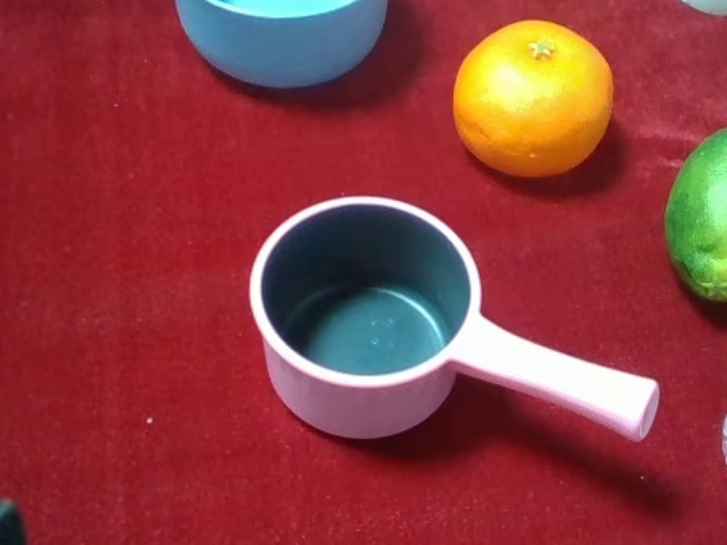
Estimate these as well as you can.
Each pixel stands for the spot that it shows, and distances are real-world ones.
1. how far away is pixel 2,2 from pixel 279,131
17.6 cm
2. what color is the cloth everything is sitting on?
the cloth is red.
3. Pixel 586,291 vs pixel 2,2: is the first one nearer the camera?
yes
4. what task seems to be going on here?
probably picking up or moving items on a table
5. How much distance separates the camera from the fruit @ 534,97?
44.8 cm
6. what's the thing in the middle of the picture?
it's a small toy-like saucepan with a handle.
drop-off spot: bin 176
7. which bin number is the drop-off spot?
bin 176
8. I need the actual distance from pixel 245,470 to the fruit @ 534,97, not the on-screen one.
21.1 cm
